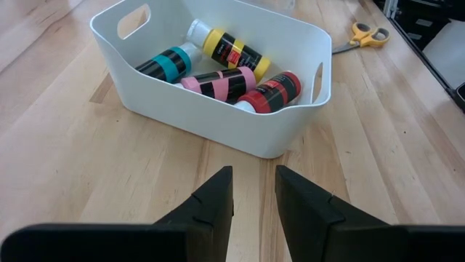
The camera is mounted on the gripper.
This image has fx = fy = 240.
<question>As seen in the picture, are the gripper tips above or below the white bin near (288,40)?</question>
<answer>Below.</answer>
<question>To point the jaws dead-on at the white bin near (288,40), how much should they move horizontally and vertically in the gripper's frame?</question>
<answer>Right: 4.9 cm; up: 6.3 cm.</answer>
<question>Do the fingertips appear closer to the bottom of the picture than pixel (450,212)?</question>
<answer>No.</answer>
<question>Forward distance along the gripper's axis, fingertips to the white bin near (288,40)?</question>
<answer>18.5 cm.</answer>
